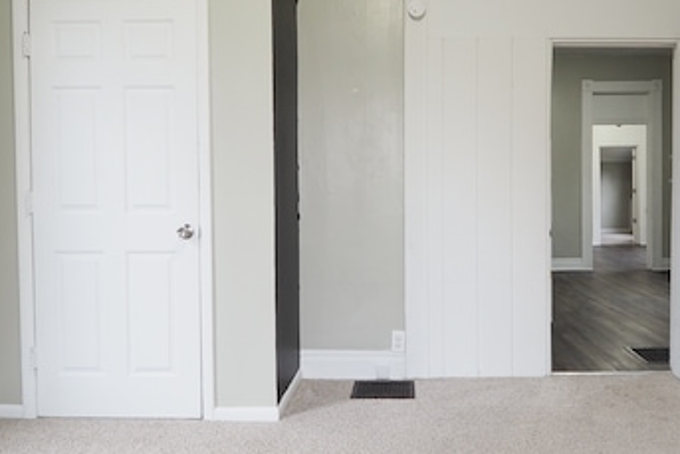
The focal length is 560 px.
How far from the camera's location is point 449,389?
3.19 metres

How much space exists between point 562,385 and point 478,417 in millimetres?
709

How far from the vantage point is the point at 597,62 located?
702cm

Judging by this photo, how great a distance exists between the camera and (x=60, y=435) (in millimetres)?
2760

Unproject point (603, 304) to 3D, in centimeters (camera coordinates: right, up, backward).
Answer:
(260, -75, -536)

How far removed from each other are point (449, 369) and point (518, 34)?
6.74ft

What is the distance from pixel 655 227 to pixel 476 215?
5.25 metres

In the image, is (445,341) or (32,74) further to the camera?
(445,341)

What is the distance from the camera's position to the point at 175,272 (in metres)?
2.86

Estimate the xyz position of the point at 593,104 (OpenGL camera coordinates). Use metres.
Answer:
(3.40, 1.65, -7.18)

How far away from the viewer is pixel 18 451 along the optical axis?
2.61 m

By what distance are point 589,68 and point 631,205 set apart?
756cm

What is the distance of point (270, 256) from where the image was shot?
281cm

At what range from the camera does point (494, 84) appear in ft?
10.7

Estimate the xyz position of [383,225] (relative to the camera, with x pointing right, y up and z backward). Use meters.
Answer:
(0.28, 0.02, -3.40)

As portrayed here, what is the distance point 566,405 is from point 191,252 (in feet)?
6.82

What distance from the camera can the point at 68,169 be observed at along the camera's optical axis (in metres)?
2.87

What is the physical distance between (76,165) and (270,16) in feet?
3.94

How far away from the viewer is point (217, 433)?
107 inches

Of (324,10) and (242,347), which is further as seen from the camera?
(324,10)
